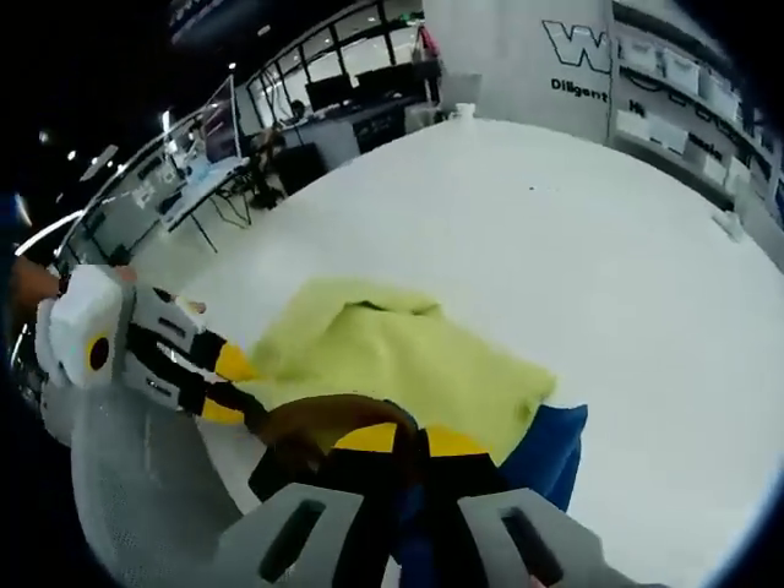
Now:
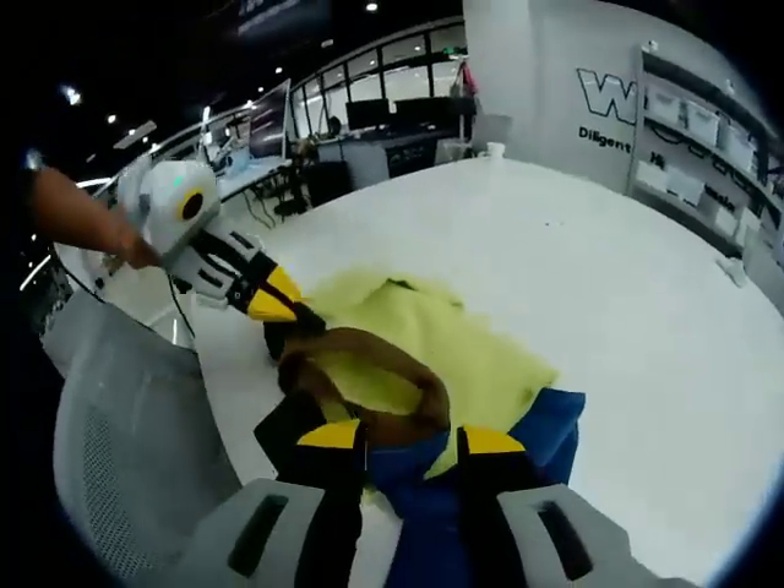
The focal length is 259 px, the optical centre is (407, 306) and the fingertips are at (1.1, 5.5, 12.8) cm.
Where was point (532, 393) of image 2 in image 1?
[529, 411]
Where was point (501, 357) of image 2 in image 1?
[491, 372]
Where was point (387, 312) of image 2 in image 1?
[355, 340]
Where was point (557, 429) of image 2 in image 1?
[559, 449]
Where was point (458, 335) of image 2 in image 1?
[438, 351]
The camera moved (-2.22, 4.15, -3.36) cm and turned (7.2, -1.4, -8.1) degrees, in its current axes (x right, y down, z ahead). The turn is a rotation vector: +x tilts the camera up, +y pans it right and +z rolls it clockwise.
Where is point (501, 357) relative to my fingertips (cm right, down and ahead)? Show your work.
Same point in image 1: (491, 372)
Lens distortion: small
Without the rotation = (491, 372) rotated by (-7.2, 1.4, 8.1) degrees = (489, 421)
Parallax in y = 421 − 357 = 64 px
Pixels from centre = 421 − 306 = 115 px
Depth = (focal length × move down − pixels from centre × move ahead) / parallax = (259 × 4.15 − 115 × (-3.36)) / 64 = (1074.85 − (-386.4)) / 64 = 1461.25 / 64 = 22.8 cm
Right of the camera ≈ 8.8 cm
Down from the camera ≈ 4.7 cm
Offset = (right, down, depth) − fingertips = (8.8, 4.7, 22.8) − (1.1, 5.5, 12.8) = (7.7, -0.8, 10.0) cm
Between the fingers? no
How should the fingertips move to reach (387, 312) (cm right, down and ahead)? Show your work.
Same point in image 1: (355, 340)
Lens distortion: small
Without the rotation = (355, 340) rotated by (-7.2, 1.4, 8.1) degrees = (354, 366)
Parallax in y = 366 − 312 = 54 px
Pixels from centre = 366 − 306 = 60 px
Depth = (focal length × move down − pixels from centre × move ahead) / parallax = (259 × 4.15 − 60 × (-3.36)) / 54 = (1074.85 − (-201.6)) / 54 = 1276.45 / 54 = 23.6 cm
Right of the camera = (x − centre x) × depth / focal length = (387 − 407) × 23.6 / 259 = -1.8 cm
Down from the camera = (y − centre y) × depth / focal length = (312 − 306) × 23.6 / 259 = 0.5 cm
Offset = (right, down, depth) − fingertips = (-1.8, 0.5, 23.6) − (1.1, 5.5, 12.8) = (-2.9, -5.0, 10.8) cm
Between the fingers? no
